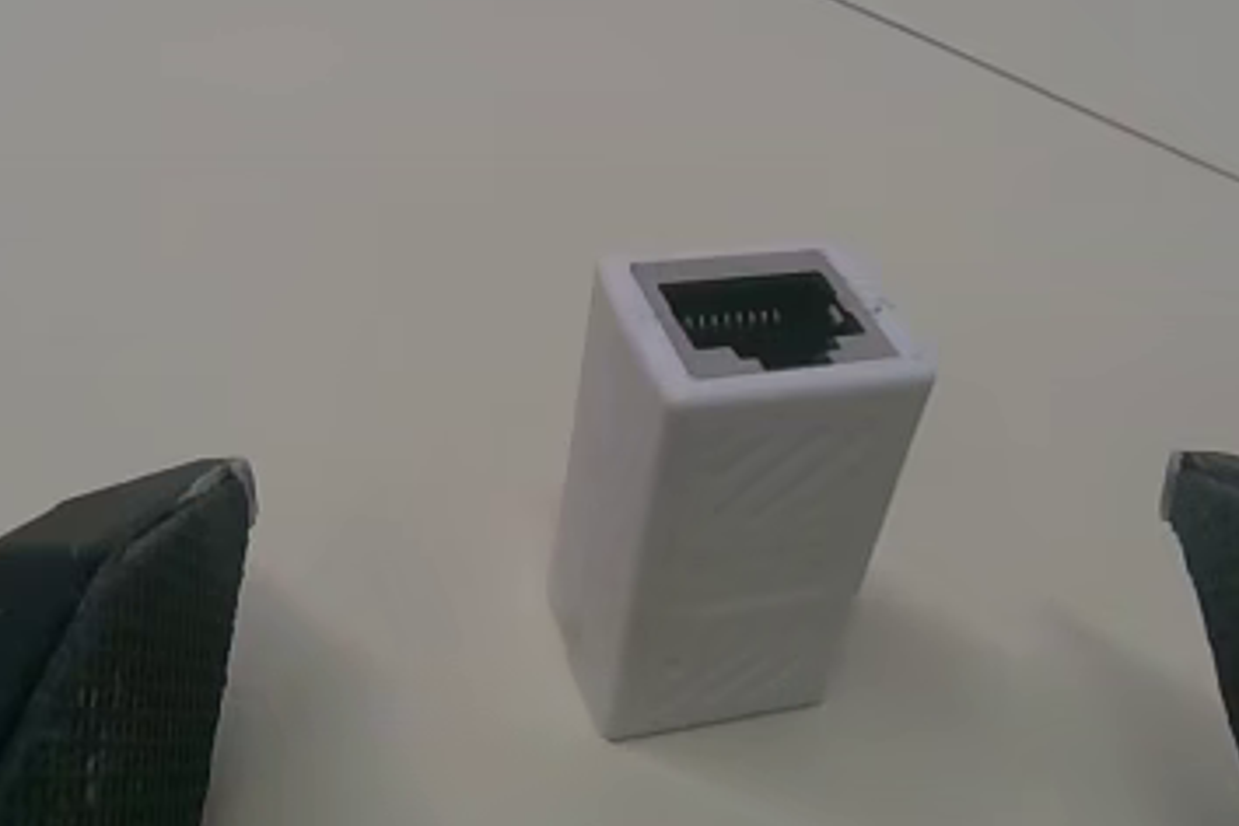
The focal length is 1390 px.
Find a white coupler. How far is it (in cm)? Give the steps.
Pixel: (740, 484)
Edges: (565, 470), (883, 519)
Apparent size = √((883 - 565)² + (519 - 470)²) = 322 px
Actual size ≈ 2.4 cm
Distance = focal length · actual size / apparent size = 1390 · 2.4 / 322 = 10.4 cm
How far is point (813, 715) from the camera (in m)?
0.114
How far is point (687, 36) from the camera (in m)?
0.221
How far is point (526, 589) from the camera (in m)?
0.121
